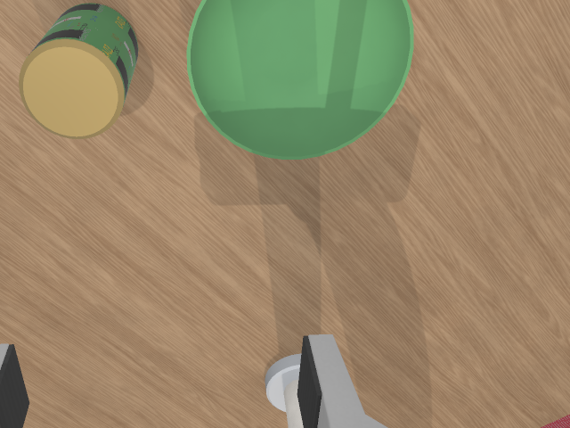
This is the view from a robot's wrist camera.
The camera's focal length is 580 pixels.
Question: Is the bowl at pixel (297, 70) inside 22 centimeters of the manipulator's finger tips?
1) Yes
2) No
Answer: 2)

Question: Please report the left/right offset of the can from the gripper.
1) left by 6.8 centimeters
2) right by 6.8 centimeters
Answer: 1)

Question: Should the hand be moved left or right to match up with the spot at pixel (256, 121)?
1) left
2) right
Answer: 2)

Question: How far does the camera sit from the can?
1) 72.3 centimeters
2) 40.0 centimeters
3) 130.5 centimeters
Answer: 2)

Question: On which side, left or right, of the fingers is the spot at pixel (70, 130)?
1) right
2) left
Answer: 2)

Question: Say how far the tool tip is from the spot at pixel (351, 129).
1) 40.0 centimeters
2) 86.3 centimeters
Answer: 1)

